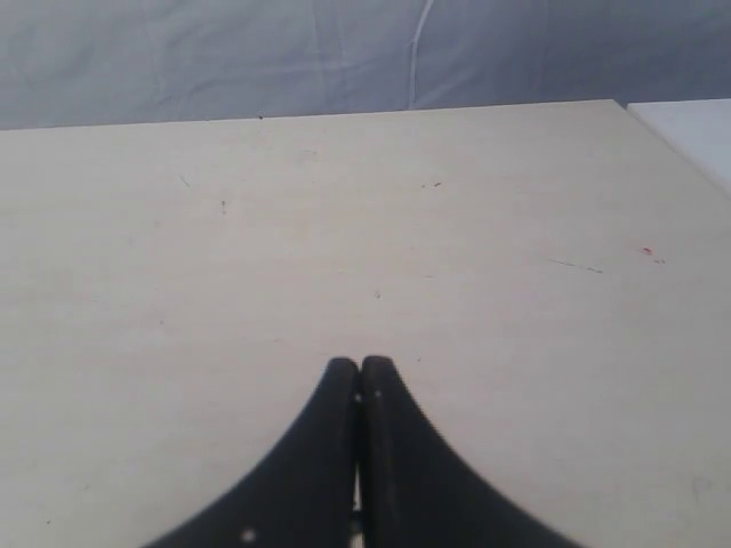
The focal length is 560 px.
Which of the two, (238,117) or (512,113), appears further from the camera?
(238,117)

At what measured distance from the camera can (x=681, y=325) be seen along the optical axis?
14.23 inches

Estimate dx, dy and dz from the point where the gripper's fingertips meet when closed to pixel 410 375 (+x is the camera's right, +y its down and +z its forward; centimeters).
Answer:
(2.8, 4.2, 21.4)

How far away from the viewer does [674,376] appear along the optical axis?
33.0 centimetres

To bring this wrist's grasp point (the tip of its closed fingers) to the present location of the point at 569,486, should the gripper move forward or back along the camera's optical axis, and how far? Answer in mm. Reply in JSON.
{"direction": "forward", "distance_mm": 158}

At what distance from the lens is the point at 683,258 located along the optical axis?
41.6 cm

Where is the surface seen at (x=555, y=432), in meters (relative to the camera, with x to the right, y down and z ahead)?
(0.102, 0.096, 0.302)

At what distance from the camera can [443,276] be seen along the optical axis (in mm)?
405

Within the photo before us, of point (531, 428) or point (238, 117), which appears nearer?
point (531, 428)

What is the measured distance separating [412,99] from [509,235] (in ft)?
1.116

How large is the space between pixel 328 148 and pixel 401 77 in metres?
0.202

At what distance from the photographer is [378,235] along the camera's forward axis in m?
0.447

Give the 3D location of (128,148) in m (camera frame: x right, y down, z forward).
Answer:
(-0.238, -0.104, 0.574)

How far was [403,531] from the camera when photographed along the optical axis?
0.061m

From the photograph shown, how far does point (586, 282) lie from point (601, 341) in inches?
2.25

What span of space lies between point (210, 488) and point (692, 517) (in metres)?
0.230

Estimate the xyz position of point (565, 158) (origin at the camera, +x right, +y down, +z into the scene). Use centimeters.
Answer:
(19.2, -8.9, 53.9)

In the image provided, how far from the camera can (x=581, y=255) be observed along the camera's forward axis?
422 millimetres

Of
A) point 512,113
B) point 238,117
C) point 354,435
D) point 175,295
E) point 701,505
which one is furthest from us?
point 238,117

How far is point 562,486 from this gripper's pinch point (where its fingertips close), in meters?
0.204

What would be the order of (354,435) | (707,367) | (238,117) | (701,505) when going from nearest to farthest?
(354,435), (701,505), (707,367), (238,117)

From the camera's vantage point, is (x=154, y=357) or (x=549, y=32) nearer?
(x=154, y=357)

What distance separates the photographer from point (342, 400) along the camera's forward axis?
0.315 ft

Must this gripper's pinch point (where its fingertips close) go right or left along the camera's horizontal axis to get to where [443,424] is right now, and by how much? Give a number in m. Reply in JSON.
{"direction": "right", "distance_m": 0.044}

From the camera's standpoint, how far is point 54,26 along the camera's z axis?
0.677 meters

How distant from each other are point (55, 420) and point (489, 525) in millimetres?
320
